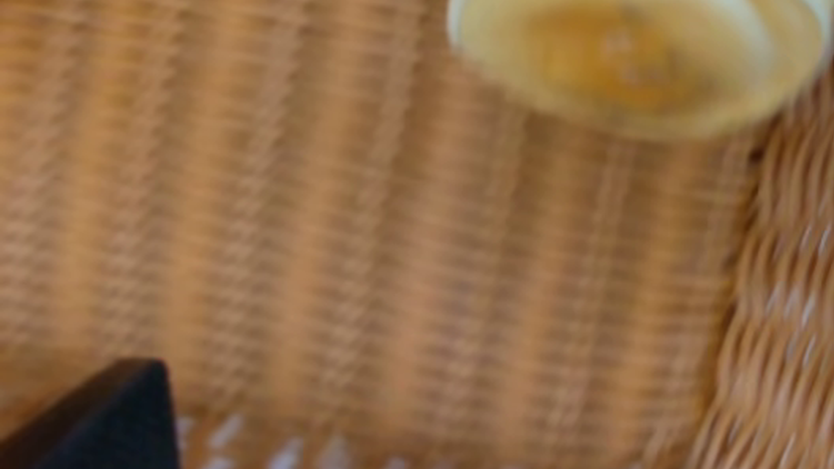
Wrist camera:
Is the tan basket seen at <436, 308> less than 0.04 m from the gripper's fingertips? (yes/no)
no
